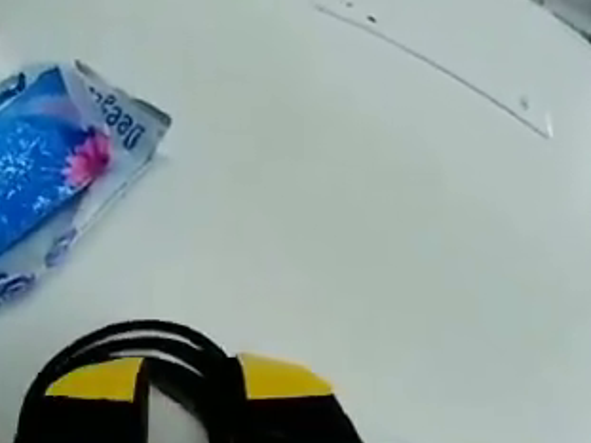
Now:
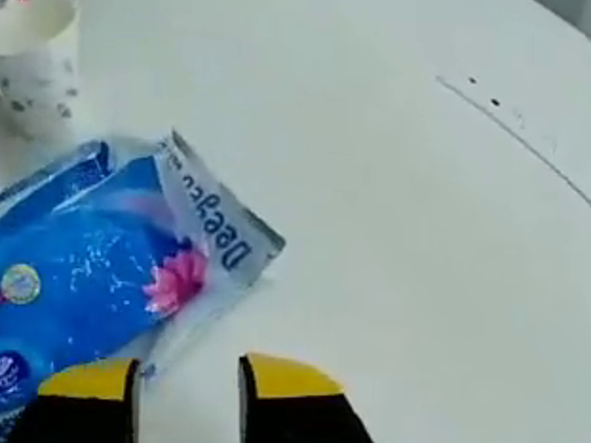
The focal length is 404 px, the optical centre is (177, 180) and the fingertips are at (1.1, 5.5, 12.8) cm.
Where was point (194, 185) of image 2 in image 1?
[95, 92]
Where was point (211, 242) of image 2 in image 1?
[113, 130]
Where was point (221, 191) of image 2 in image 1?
[117, 92]
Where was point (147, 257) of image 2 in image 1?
[61, 149]
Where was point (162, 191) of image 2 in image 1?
[68, 93]
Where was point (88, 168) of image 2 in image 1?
[9, 94]
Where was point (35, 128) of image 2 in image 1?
out of view
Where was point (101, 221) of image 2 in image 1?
[22, 125]
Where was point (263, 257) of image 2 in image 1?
[155, 134]
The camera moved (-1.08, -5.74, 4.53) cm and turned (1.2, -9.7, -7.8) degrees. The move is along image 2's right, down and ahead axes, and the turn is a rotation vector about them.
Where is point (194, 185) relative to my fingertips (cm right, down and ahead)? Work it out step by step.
In image 1: (95, 92)
Lens distortion: small
Without the rotation = (95, 92) rotated by (-1.2, 9.7, 7.8) degrees = (176, 97)
Parallax in y = 97 − 185 = -88 px
Pixels from centre = 97 − 180 = -83 px
Depth = (focal length × move down − pixels from centre × move ahead) / parallax = (404 × (-5.74) − (-83) × 4.53) / (-88) = (-2318.96 − (-375.99)) / (-88) = -1942.97 / (-88) = 22.1 cm
Right of the camera = (x − centre x) × depth / focal length = (194 − 177) × 22.1 / 404 = 0.9 cm
Down from the camera = (y − centre y) × depth / focal length = (185 − 180) × 22.1 / 404 = 0.3 cm
From the fingertips = (right, down, depth) − fingertips = (0.9, 0.3, 22.1) − (1.1, 5.5, 12.8) = (-0.2, -5.2, 9.3) cm
Would the fingertips close on that exact spot? no
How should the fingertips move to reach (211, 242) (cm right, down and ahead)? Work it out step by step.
In image 1: (113, 130)
Lens distortion: small
Without the rotation = (113, 130) rotated by (-1.2, 9.7, 7.8) degrees = (188, 136)
Parallax in y = 136 − 242 = -106 px
Pixels from centre = 136 − 180 = -44 px
Depth = (focal length × move down − pixels from centre × move ahead) / parallax = (404 × (-5.74) − (-44) × 4.53) / (-106) = (-2318.96 − (-199.32)) / (-106) = -2119.64 / (-106) = 20.0 cm
Right of the camera = (x − centre x) × depth / focal length = (211 − 177) × 20.0 / 404 = 1.7 cm
Down from the camera = (y − centre y) × depth / focal length = (242 − 180) × 20.0 / 404 = 3.1 cm
From the fingertips = (right, down, depth) − fingertips = (1.7, 3.1, 20.0) − (1.1, 5.5, 12.8) = (0.6, -2.4, 7.2) cm
Would the fingertips close on that exact spot? no
